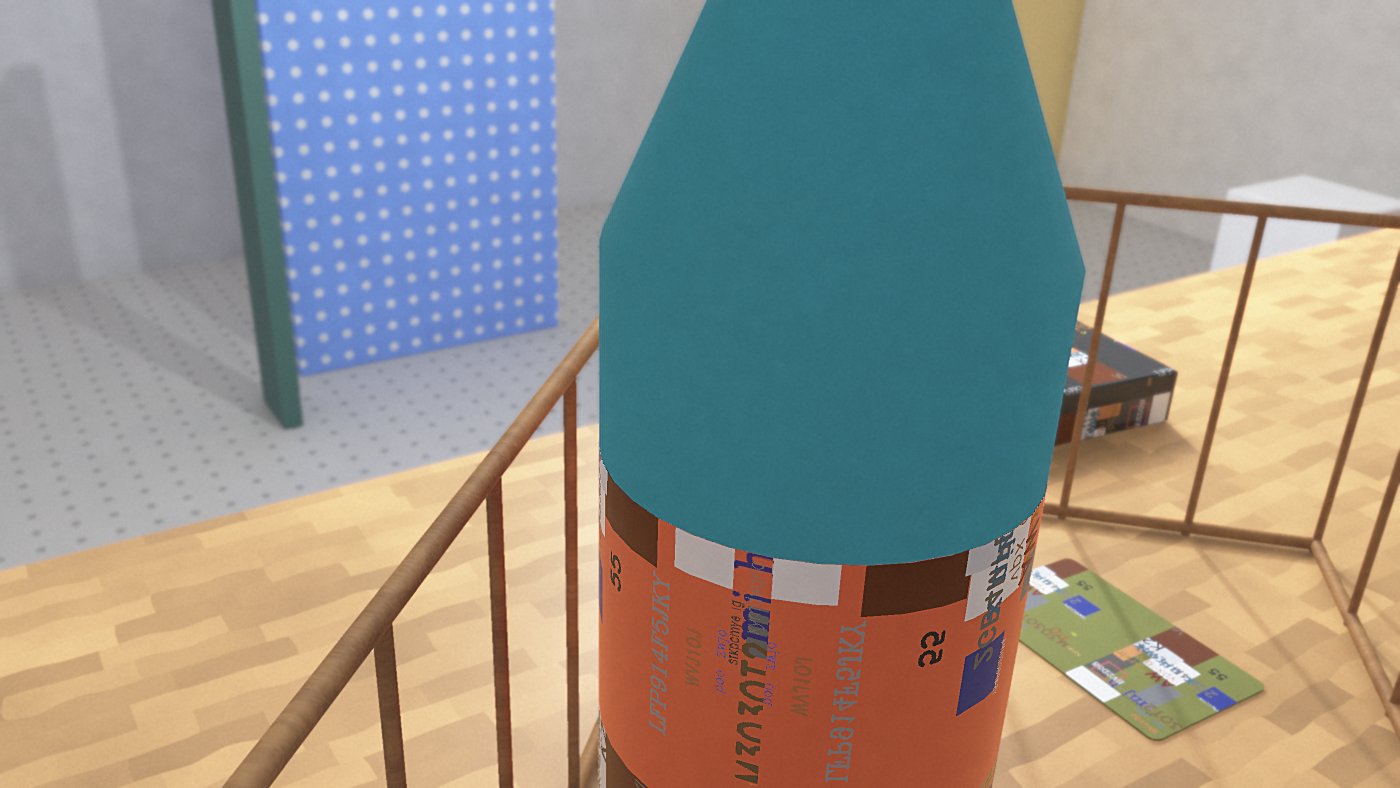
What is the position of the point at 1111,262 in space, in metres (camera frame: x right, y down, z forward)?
(0.148, -0.047, 0.434)

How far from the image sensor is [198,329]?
2738 mm

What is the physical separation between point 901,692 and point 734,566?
0.03 meters

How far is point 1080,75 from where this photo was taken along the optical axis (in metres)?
3.89

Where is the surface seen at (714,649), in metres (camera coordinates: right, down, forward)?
(0.002, 0.039, 0.184)

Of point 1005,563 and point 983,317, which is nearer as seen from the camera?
point 983,317

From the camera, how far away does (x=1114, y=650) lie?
40.2 centimetres

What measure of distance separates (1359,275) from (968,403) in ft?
2.37

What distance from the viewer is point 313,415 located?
7.778ft

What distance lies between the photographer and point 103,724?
1.160 ft

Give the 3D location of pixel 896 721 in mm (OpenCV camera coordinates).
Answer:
(30, 51, 187)

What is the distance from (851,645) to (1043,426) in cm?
4.3

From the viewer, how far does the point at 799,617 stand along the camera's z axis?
0.18 metres

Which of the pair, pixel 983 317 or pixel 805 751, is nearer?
pixel 983 317

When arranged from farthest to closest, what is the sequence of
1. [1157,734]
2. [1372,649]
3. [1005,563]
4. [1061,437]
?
1. [1061,437]
2. [1372,649]
3. [1157,734]
4. [1005,563]

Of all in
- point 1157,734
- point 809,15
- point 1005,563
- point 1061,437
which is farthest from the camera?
point 1061,437

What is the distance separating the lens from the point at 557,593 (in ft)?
1.38

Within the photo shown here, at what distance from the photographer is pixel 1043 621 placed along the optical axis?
1.364ft

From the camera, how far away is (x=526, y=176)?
8.646 feet

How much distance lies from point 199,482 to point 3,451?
39.9cm

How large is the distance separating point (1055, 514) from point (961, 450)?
33.1 centimetres

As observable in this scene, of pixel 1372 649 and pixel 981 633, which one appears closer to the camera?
pixel 981 633

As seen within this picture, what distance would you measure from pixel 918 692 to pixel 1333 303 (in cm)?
64.5
